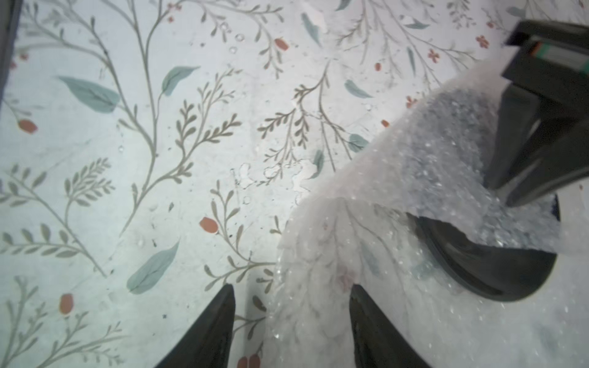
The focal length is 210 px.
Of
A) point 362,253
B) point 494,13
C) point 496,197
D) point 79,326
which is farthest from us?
point 494,13

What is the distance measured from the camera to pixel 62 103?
0.115 m

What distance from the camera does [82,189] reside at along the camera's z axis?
0.110 meters

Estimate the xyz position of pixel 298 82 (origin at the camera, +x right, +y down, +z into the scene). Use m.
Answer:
(0.005, -0.069, 0.156)

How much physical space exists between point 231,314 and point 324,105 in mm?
138

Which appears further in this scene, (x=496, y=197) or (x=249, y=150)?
(x=496, y=197)

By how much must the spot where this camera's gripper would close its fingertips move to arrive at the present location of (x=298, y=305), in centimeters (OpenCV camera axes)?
(0.3, 2.0, 2.9)

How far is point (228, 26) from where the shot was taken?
0.493 ft

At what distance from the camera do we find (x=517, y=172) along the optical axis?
6.40 inches

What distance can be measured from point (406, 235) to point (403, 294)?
0.123 ft

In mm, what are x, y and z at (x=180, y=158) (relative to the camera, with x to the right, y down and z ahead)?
(-68, -13, 124)

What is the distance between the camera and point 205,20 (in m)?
0.146

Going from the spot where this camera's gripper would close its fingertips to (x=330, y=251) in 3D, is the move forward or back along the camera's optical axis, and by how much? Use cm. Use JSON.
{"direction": "forward", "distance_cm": 4.1}

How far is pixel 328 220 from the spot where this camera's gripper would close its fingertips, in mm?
57

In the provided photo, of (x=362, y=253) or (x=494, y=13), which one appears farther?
(x=494, y=13)

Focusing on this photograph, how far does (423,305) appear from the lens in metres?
0.145

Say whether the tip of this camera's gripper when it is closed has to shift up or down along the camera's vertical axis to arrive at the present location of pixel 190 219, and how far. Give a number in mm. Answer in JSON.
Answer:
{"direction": "up", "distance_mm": 30}

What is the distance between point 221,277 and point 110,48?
0.481ft

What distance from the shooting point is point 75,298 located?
0.100 m

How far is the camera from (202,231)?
12.0cm

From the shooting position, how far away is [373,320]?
2.81 inches

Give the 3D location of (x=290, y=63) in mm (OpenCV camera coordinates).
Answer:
(-1, -83, 157)

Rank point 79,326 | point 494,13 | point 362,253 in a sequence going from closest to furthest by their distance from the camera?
1. point 79,326
2. point 362,253
3. point 494,13

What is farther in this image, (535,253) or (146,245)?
(535,253)

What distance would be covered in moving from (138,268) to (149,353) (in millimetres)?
39

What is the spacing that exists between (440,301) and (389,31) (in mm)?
216

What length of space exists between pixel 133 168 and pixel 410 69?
0.229 m
